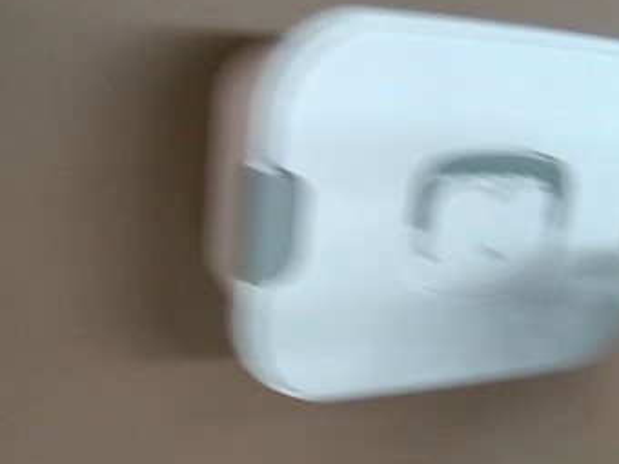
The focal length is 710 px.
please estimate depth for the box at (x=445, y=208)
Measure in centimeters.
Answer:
approx. 45.0 cm
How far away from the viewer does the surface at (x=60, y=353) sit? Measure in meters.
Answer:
approx. 0.525 m
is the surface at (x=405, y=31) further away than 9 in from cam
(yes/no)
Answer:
yes
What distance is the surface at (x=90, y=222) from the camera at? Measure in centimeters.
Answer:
approx. 50.9 cm
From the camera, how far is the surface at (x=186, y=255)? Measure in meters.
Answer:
approx. 0.549 m
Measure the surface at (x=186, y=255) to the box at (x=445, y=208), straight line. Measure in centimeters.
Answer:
approx. 20.9 cm
